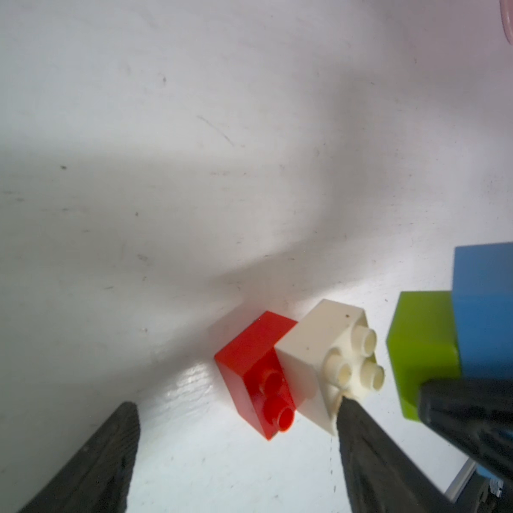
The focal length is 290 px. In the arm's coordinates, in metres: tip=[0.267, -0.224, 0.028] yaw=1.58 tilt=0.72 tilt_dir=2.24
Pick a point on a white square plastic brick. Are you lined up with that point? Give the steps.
White square plastic brick: at (325, 351)
Going straight down, the gripper lands at: (211, 389)
Error right in the image ~ 0.021 m
Error up in the image ~ 0.021 m
Image right, in the arm's axes = (cos(yaw), sin(yaw)) = (cos(1.58), sin(1.58)) = (-0.009, 1.000)
Image up, in the arm's axes = (-sin(yaw), cos(yaw)) = (-1.000, -0.009)
Move = error right * image right + error up * image up = 0.021 * (-0.009, 1.000) + 0.021 * (-1.000, -0.009) = (-0.021, 0.021) m
New position = tip + move = (0.267, -0.224) + (-0.021, 0.021) = (0.246, -0.203) m
Length of the move = sqrt((-0.021)**2 + 0.021**2) = 0.030 m
Lined up (within 0.02 m)? 0.030 >= 0.02, so no
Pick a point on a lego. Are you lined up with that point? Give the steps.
Lego: at (248, 364)
Going straight down, the gripper lands at: (211, 389)
Error right in the image ~ 0.005 m
Error up in the image ~ 0.014 m
Image right, in the arm's axes = (cos(yaw), sin(yaw)) = (cos(1.58), sin(1.58)) = (-0.009, 1.000)
Image up, in the arm's axes = (-sin(yaw), cos(yaw)) = (-1.000, -0.009)
Move = error right * image right + error up * image up = 0.005 * (-0.009, 1.000) + 0.014 * (-1.000, -0.009) = (-0.014, 0.005) m
New position = tip + move = (0.267, -0.224) + (-0.014, 0.005) = (0.253, -0.219) m
Length of the move = sqrt((-0.014)**2 + 0.005**2) = 0.015 m
Lined up (within 0.02 m)? 0.015 < 0.02, so yes
